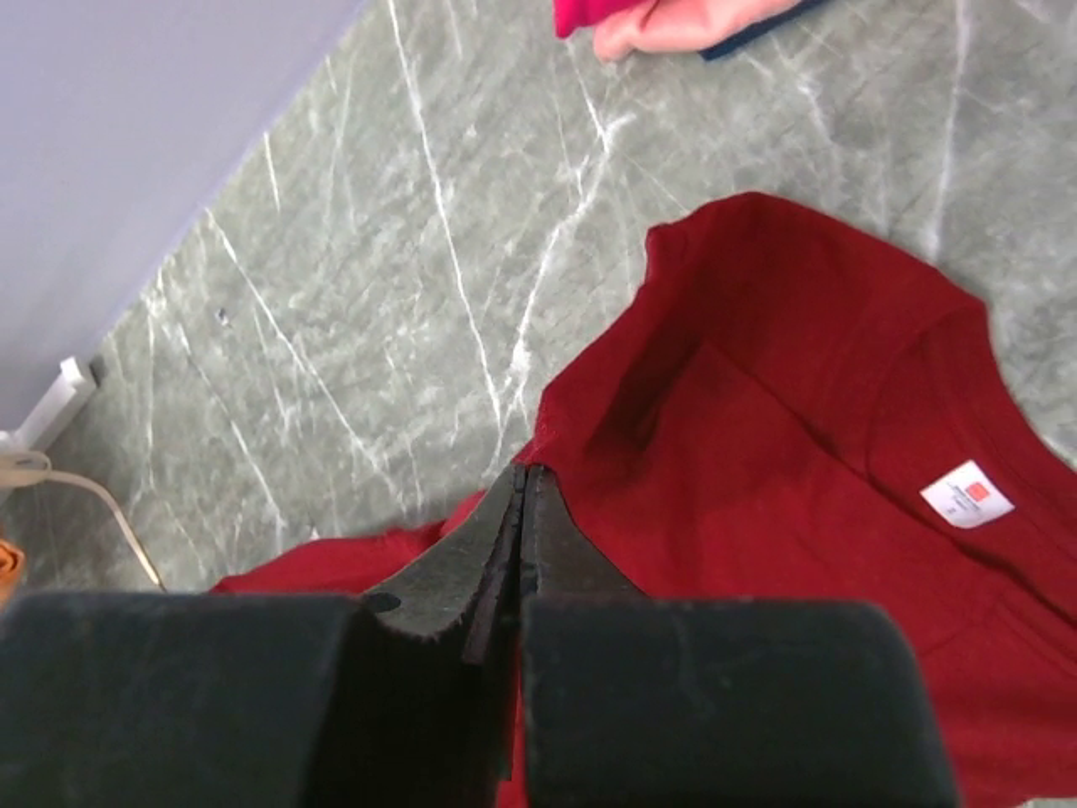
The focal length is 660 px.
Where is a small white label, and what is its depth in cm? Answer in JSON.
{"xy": [963, 497], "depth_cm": 28.8}
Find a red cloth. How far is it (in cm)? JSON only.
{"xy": [746, 438], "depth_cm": 33.0}
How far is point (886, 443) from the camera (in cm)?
30.2
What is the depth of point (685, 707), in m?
0.030
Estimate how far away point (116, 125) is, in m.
0.451
